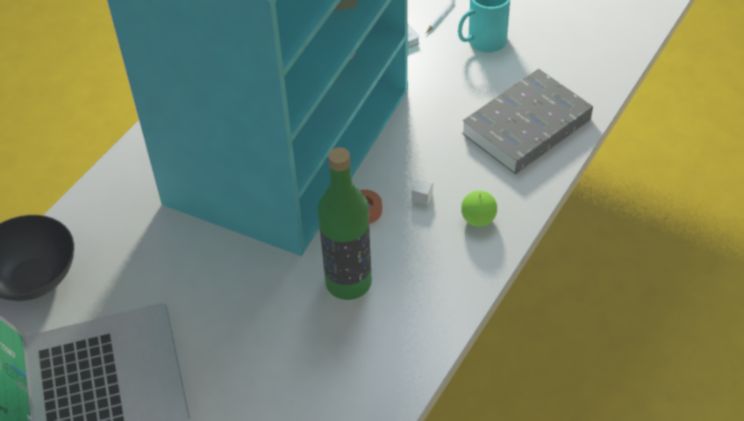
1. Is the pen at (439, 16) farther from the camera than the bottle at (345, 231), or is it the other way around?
The pen, I'd say.
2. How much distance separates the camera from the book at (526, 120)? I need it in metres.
Roughly 2.02 meters.
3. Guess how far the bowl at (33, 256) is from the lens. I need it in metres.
Its depth is about 1.89 meters.
